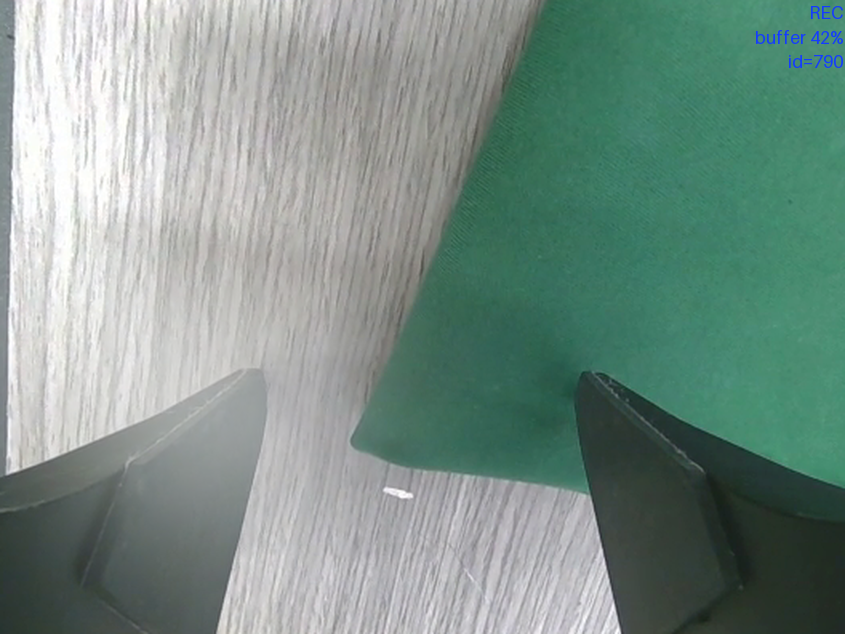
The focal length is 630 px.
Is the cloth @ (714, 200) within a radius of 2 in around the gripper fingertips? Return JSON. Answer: {"estimate": false}
